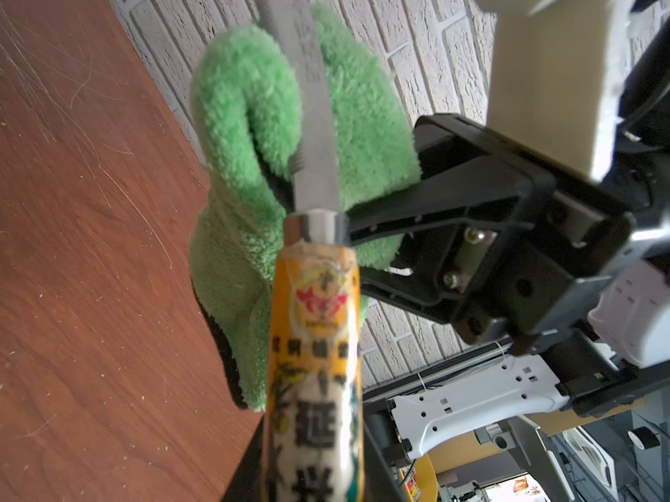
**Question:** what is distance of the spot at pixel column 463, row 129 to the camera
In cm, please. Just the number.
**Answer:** 12.0

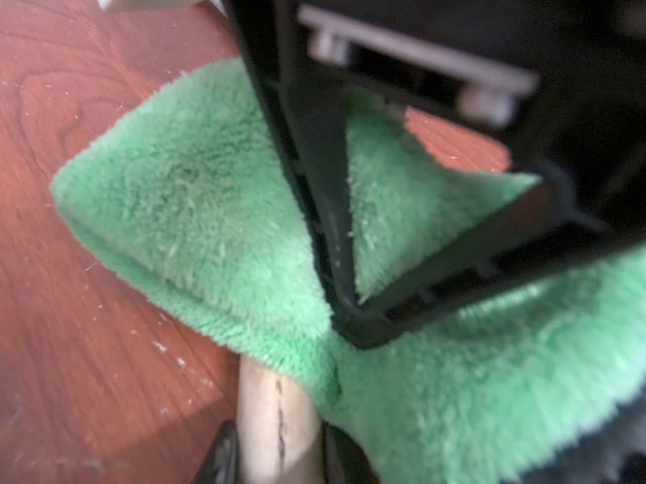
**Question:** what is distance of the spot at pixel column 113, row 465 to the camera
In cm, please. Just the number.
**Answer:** 8.6

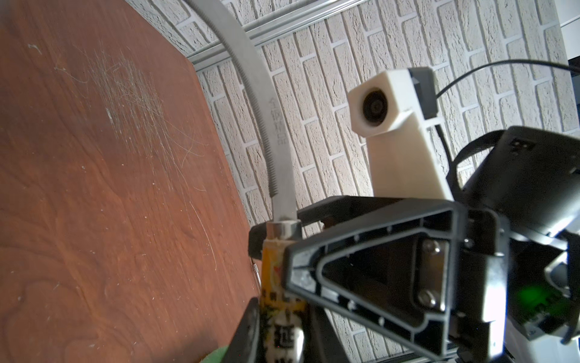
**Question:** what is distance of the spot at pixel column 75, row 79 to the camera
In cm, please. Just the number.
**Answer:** 19.9

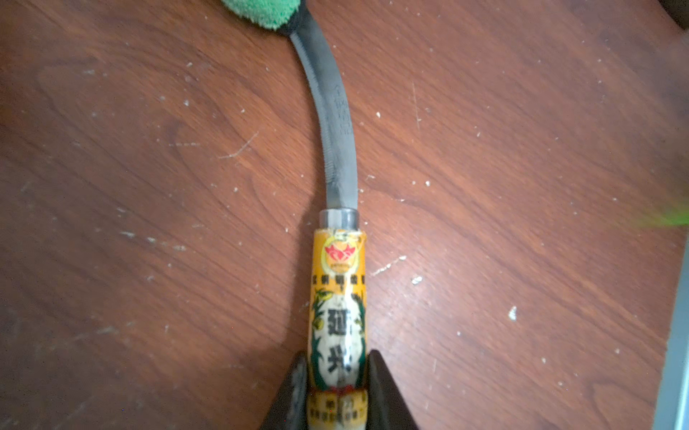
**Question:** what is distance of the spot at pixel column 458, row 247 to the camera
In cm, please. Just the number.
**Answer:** 12.3

